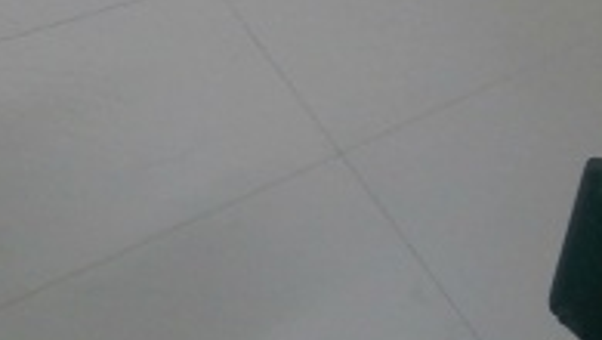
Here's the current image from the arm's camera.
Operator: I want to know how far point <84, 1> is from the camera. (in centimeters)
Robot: About 25.3 cm
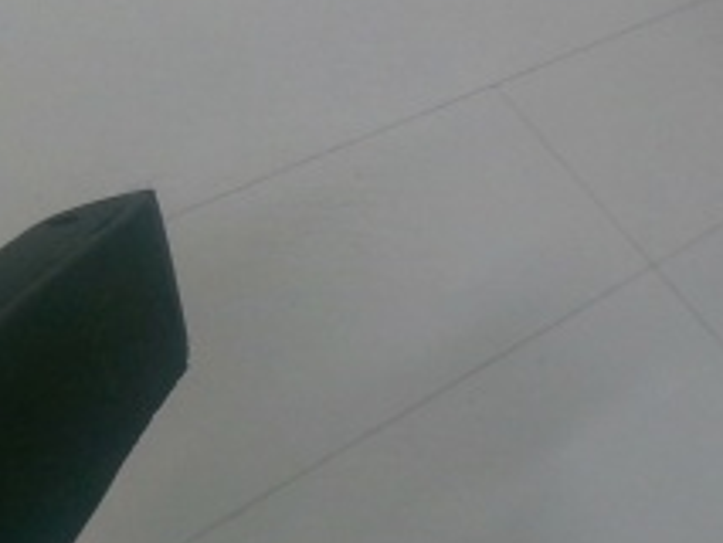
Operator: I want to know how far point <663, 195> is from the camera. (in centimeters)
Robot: About 24.6 cm
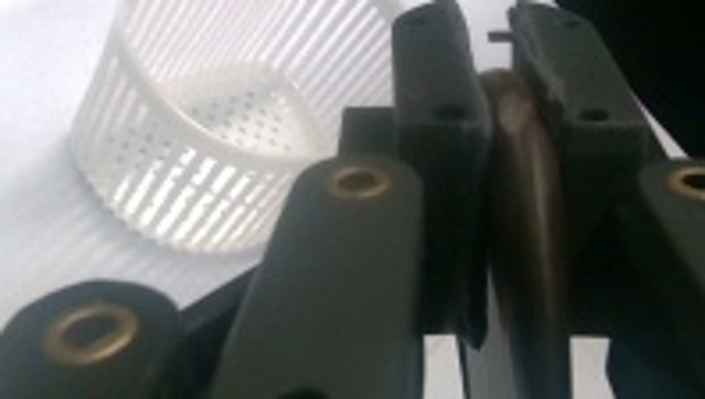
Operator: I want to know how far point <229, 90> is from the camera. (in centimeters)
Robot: About 39.3 cm
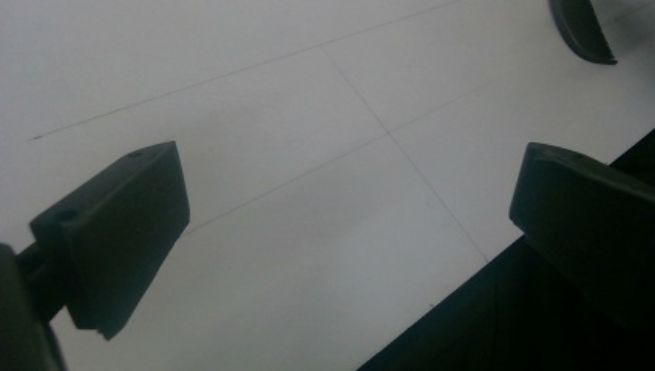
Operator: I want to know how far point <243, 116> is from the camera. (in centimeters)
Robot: About 22.2 cm
